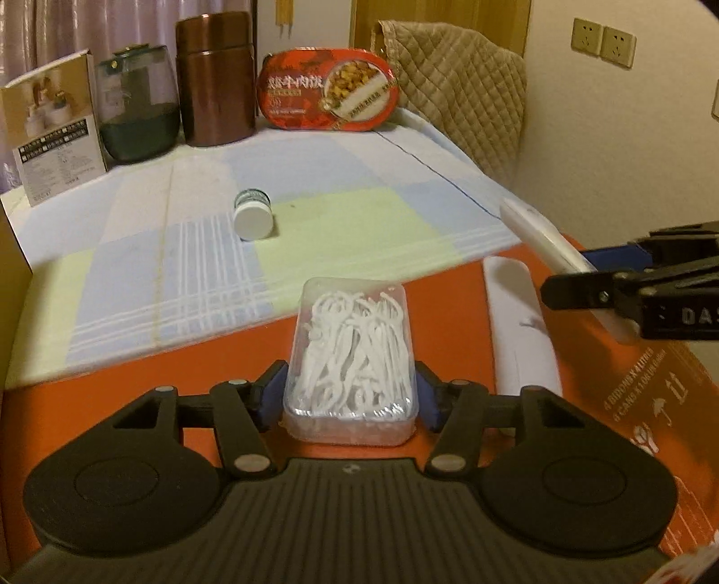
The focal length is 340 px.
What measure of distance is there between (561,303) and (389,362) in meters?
0.096

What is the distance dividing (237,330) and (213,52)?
1.247ft

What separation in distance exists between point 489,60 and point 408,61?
0.224 meters

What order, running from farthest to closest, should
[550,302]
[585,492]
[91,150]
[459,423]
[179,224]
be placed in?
[91,150]
[179,224]
[550,302]
[459,423]
[585,492]

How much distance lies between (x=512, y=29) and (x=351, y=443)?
3.051 feet

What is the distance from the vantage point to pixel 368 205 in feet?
0.993

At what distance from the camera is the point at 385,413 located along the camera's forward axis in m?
0.123

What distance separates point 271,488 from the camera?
2.06 inches

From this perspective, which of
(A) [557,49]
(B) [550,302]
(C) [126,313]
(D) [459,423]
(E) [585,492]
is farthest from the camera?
(A) [557,49]

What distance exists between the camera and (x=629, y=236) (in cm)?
57.5

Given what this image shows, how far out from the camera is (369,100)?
0.440m

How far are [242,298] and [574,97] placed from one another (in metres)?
0.848

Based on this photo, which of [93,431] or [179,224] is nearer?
[93,431]

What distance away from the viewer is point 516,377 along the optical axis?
158 mm

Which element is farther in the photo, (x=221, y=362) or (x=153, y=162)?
(x=153, y=162)

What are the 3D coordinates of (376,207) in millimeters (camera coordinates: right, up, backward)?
(23, 72, -302)

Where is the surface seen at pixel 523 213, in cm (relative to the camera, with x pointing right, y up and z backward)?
(9.7, 4.1, -16.8)

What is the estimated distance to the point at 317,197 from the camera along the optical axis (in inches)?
12.23

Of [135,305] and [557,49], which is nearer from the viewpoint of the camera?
[135,305]

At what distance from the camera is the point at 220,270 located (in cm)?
22.6

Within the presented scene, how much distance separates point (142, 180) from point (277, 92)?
0.234 meters

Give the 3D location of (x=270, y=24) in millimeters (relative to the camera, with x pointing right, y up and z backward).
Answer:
(-264, 845, -822)

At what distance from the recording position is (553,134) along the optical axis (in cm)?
67.9
